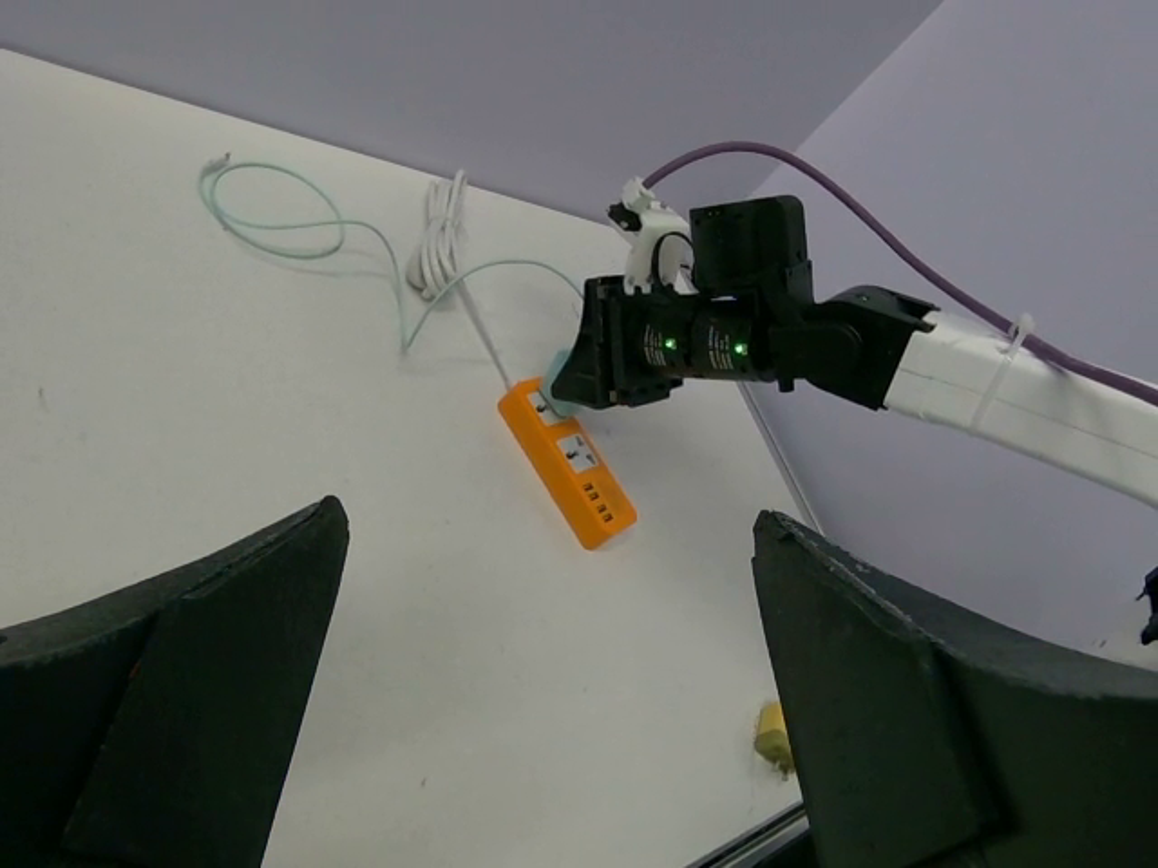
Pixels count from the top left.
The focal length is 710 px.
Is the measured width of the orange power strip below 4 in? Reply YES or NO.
YES
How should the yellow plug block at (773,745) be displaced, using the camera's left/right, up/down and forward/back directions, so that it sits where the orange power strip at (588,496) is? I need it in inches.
Left 6.2 in, up 8.4 in, forward 0.2 in
